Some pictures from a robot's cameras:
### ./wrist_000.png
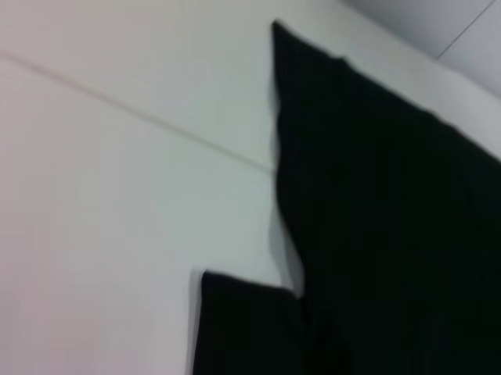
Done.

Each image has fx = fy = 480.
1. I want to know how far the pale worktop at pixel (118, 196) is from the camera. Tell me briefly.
Around 30.1 centimetres.
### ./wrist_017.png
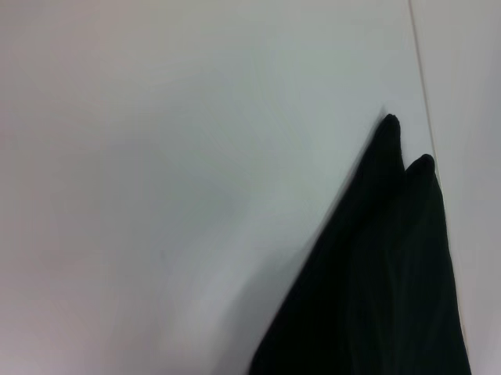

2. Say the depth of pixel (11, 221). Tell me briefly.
The depth is 12.6 centimetres.
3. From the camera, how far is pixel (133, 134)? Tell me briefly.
About 15.1 centimetres from the camera.
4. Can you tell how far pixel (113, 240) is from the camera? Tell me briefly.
14.9 centimetres, roughly.
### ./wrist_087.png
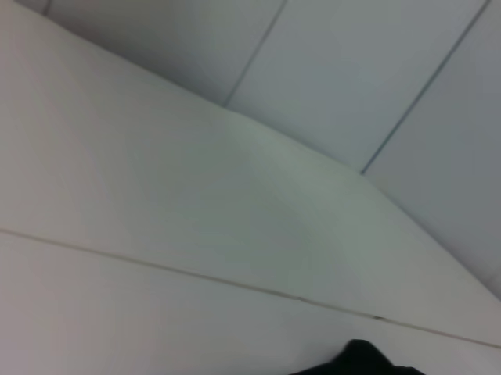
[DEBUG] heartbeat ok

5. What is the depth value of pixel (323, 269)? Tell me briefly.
I'd say 51.5 centimetres.
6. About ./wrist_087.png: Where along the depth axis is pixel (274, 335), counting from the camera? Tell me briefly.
Depth: 35.2 centimetres.
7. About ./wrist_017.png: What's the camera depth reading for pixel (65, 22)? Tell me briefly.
Its depth is about 13.0 centimetres.
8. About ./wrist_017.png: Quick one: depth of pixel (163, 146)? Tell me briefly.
It's 16.0 centimetres away.
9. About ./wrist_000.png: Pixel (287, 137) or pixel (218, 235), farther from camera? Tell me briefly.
Pixel (287, 137) lies farther out.
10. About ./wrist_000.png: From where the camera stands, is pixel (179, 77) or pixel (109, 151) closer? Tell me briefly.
That's pixel (109, 151).
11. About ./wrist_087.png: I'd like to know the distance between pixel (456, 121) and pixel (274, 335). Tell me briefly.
Just about 84.9 centimetres.
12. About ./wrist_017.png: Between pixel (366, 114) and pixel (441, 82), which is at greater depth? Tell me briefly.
Pixel (441, 82) sits farther back.
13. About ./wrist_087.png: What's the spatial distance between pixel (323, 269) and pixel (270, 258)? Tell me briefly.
Roughly 8.1 centimetres.
